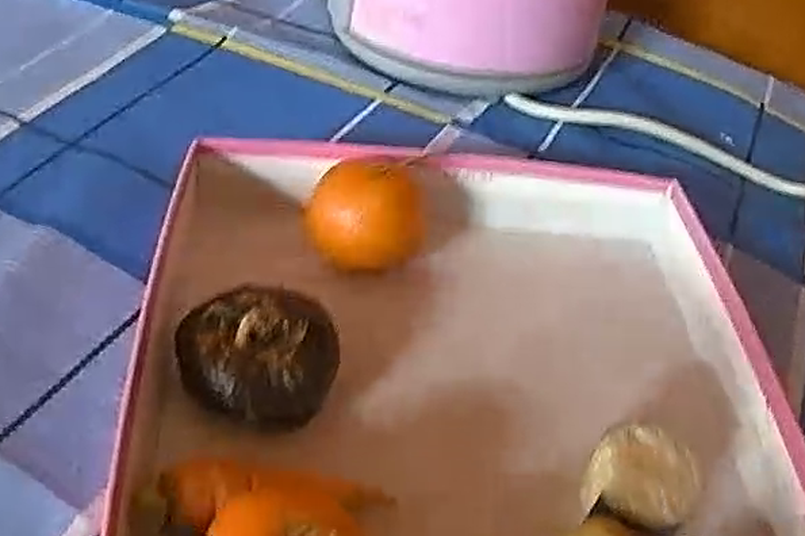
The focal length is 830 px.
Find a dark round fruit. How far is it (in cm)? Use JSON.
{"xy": [257, 349], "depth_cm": 22.2}
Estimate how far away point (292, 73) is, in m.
0.38
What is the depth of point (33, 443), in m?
0.21
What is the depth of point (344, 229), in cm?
26.9
